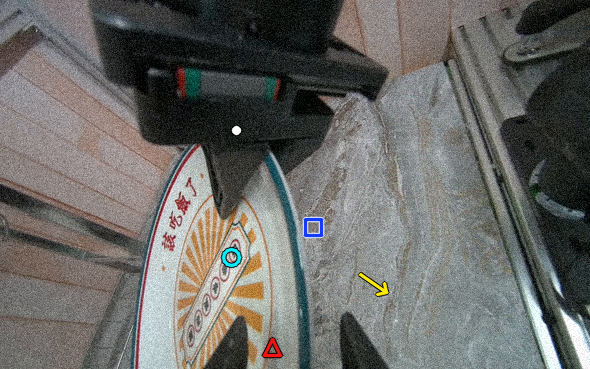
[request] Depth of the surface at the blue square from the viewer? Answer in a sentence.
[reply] The estimated depth of the surface at the blue square from the camera is 34.8 cm.
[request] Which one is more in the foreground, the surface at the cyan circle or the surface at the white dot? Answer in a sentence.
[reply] Comparing how far the surface at the cyan circle and the surface at the white dot are from the camera, the nearer is the surface at the white dot.
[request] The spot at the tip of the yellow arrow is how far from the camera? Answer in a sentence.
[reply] Relative to the camera, the spot at the tip of the yellow arrow sits at a depth of 26.0 cm.
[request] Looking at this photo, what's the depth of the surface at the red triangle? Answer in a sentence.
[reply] The range from the camera to the surface at the red triangle is 9.4 cm.
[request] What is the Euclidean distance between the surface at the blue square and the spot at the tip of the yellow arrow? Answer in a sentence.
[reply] Measured in 3D, the distance from the surface at the blue square to the spot at the tip of the yellow arrow is 13.1 cm.
